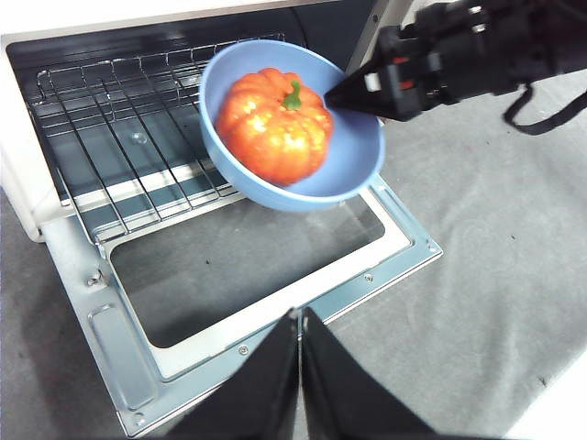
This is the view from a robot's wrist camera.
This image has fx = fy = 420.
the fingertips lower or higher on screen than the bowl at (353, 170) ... lower
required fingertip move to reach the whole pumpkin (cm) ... 1.9 to the left; 3.1 up; 19.0 forward
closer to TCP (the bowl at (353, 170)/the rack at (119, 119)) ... bowl
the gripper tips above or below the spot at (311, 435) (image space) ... above
